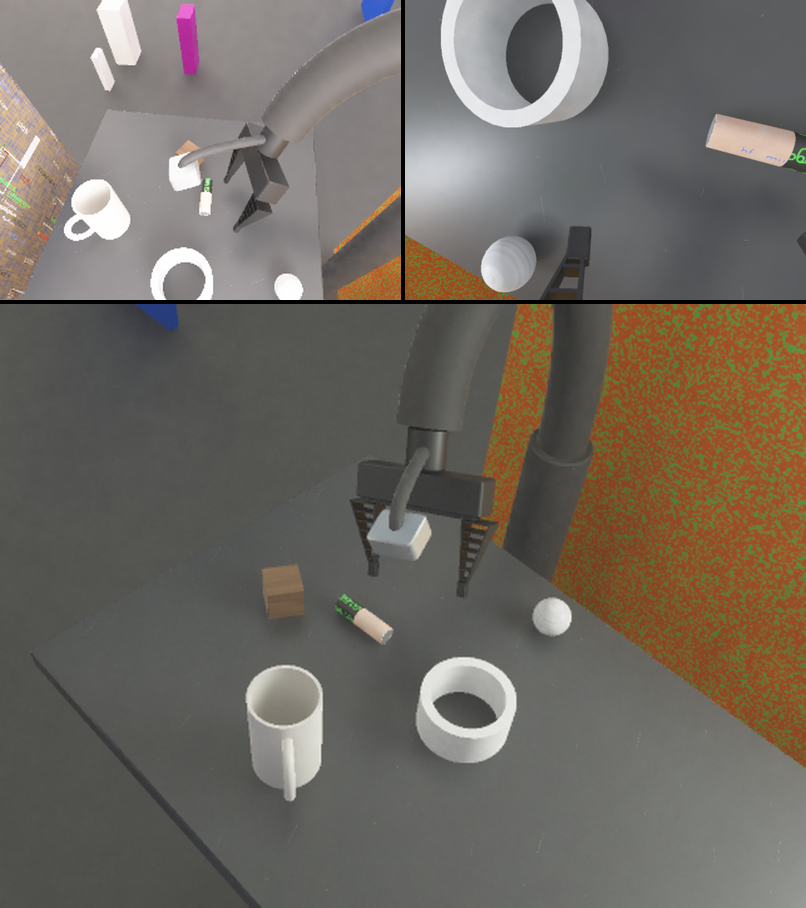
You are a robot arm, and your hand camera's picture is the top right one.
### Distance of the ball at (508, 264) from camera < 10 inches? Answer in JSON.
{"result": true}

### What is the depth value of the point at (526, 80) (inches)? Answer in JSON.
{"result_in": 7.9}

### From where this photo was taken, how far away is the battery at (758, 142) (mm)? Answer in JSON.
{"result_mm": 139}

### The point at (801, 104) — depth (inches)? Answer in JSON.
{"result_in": 5.8}

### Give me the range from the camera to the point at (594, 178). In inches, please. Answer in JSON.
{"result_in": 7.8}

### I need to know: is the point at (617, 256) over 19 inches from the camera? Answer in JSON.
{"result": false}

